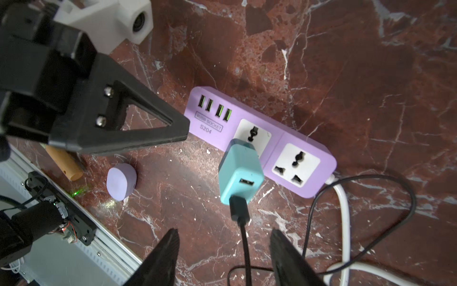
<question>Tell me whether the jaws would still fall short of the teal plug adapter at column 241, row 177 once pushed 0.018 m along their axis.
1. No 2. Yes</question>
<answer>2</answer>
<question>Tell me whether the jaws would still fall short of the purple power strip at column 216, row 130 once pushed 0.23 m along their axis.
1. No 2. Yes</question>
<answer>1</answer>
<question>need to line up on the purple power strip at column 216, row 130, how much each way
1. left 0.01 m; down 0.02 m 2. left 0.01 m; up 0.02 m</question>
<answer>2</answer>
